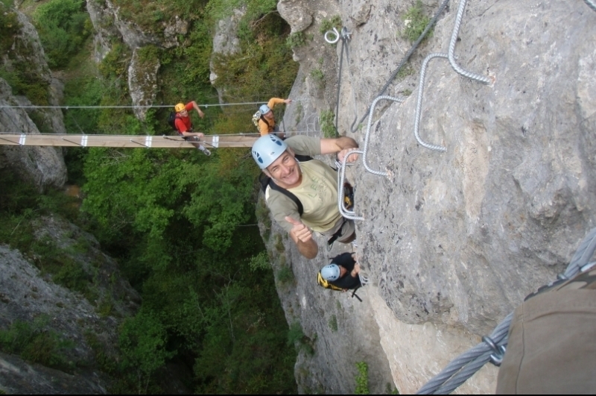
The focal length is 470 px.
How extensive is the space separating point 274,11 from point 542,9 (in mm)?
8769

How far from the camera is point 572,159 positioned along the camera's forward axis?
1911mm

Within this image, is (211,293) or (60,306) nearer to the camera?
(60,306)

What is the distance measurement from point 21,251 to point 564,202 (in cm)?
1244

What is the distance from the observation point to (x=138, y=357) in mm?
11047

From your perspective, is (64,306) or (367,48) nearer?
(367,48)

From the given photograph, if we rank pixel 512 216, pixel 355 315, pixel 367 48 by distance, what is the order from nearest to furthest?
pixel 512 216 → pixel 367 48 → pixel 355 315

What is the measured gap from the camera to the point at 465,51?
98.9 inches

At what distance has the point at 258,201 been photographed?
11766 mm

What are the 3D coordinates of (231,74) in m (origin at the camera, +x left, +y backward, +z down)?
(1.63, -11.38, -3.01)

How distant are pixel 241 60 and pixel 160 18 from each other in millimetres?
4030

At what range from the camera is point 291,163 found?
3857mm

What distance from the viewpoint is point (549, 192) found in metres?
2.01

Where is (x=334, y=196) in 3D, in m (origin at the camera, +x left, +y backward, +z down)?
(-0.33, -4.19, -0.01)

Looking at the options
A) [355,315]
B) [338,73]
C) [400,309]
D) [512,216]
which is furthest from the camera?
[355,315]

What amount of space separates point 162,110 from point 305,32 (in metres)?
9.27

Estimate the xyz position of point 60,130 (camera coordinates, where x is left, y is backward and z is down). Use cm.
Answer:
(795, -1562, -225)

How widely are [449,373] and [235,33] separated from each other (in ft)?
35.5

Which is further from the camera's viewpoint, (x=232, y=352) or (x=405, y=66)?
(x=232, y=352)

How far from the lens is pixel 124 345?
1113cm

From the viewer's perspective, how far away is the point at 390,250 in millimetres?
3514

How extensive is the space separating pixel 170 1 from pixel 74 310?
8.73 m

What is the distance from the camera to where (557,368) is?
1.30 meters
